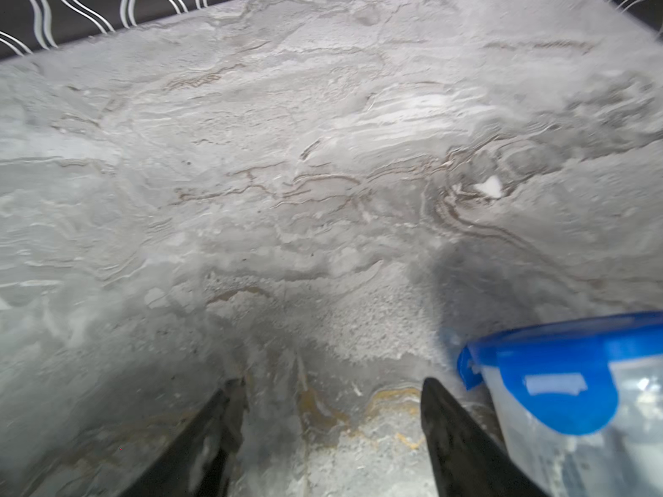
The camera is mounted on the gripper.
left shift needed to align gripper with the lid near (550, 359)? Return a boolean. False
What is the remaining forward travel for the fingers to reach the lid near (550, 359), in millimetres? 7 millimetres or so.
